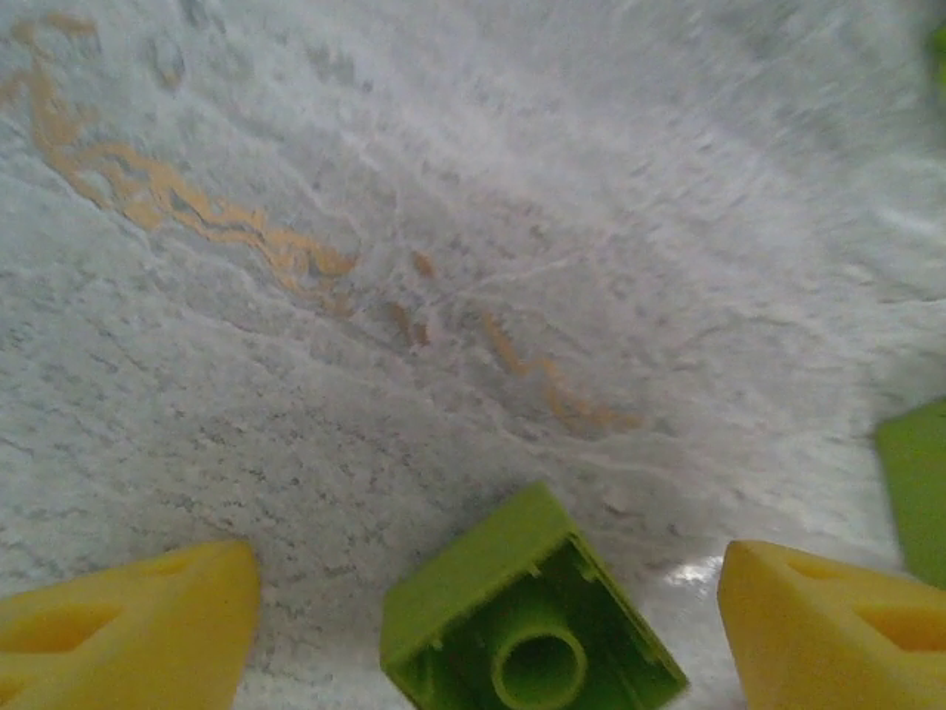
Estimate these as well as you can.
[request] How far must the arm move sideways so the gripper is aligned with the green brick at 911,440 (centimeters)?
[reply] Right: 7.3 centimeters
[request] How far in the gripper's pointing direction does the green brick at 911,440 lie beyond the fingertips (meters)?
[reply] Approximately 0.016 meters
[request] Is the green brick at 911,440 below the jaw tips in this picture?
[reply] No
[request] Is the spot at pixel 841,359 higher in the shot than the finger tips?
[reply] Yes
